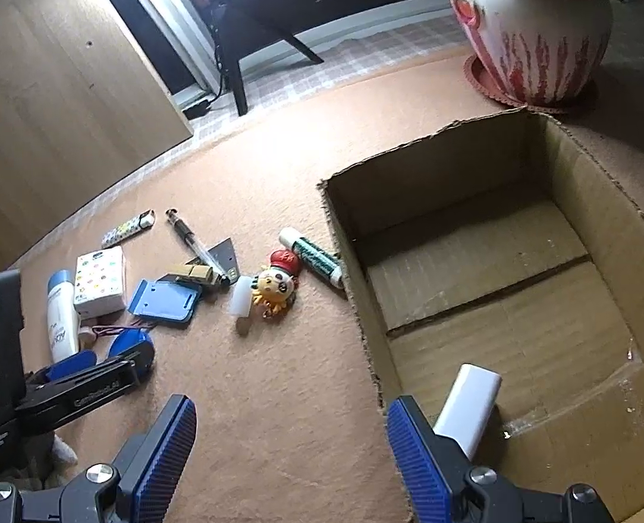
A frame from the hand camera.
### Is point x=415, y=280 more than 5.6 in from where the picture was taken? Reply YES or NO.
YES

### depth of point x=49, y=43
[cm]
33.4

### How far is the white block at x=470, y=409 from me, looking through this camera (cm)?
15.0

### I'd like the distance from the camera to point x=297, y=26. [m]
0.530

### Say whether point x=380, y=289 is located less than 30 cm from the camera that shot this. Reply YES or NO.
YES

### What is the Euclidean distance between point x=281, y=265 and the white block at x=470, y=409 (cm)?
16.9

